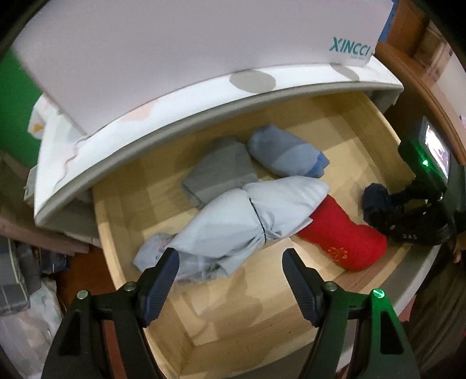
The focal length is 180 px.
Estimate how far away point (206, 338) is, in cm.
17.2
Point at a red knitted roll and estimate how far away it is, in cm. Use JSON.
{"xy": [344, 242], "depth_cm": 15.7}
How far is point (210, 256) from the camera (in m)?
0.131
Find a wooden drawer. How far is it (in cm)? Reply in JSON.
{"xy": [204, 344], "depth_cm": 16.7}
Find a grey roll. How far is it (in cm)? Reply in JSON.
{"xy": [218, 175], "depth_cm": 19.1}
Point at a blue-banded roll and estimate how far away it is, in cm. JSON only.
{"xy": [285, 154], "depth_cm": 18.9}
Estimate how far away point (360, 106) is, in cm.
21.0
